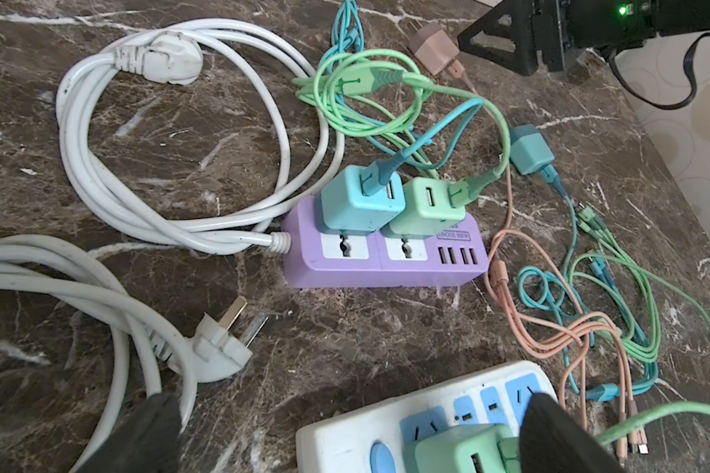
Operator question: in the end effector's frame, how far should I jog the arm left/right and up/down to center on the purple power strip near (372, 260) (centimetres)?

right 1.9 centimetres, down 8.0 centimetres

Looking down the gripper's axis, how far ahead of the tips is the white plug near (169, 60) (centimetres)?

21.6 centimetres

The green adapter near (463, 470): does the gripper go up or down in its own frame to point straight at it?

down

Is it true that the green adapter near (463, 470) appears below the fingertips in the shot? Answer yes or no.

yes

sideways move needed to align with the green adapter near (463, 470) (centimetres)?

right 5.5 centimetres

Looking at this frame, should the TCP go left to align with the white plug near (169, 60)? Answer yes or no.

yes

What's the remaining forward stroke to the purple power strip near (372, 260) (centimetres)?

16.4 centimetres

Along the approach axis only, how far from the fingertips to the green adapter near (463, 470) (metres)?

0.055 metres

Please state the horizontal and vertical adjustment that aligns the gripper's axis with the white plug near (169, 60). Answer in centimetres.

left 11.3 centimetres, up 3.1 centimetres

